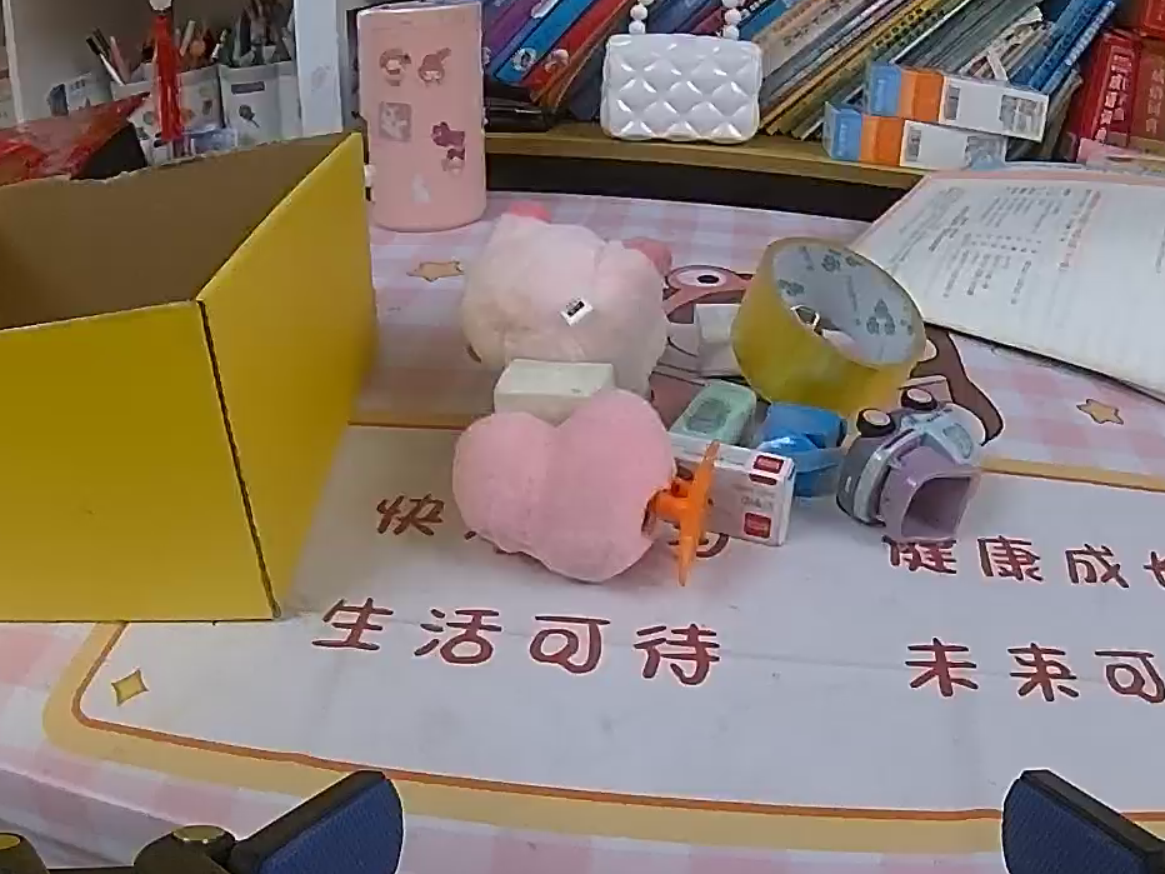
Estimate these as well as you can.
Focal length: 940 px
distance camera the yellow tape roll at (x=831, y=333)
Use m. I'd say 0.393 m.
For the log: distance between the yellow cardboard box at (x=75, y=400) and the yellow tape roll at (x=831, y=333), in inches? Around 11.7 in.
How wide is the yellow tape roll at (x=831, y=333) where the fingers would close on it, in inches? Around 3.2 in across.
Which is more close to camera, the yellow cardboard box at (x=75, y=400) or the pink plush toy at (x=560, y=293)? That's the yellow cardboard box.
